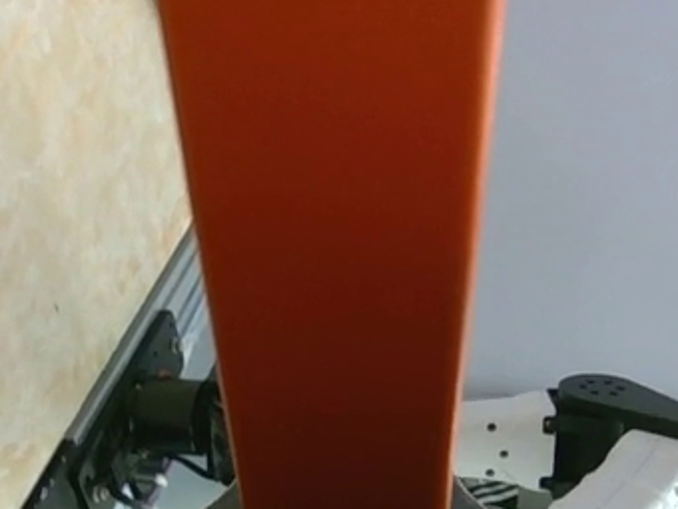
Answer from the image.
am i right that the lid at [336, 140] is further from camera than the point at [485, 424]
nope

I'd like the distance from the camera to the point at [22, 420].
55.8 centimetres

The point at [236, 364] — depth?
6.9 centimetres

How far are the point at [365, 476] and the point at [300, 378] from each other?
1.3 centimetres

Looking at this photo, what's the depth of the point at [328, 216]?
6.1 centimetres

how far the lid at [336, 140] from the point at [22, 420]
55.4 centimetres

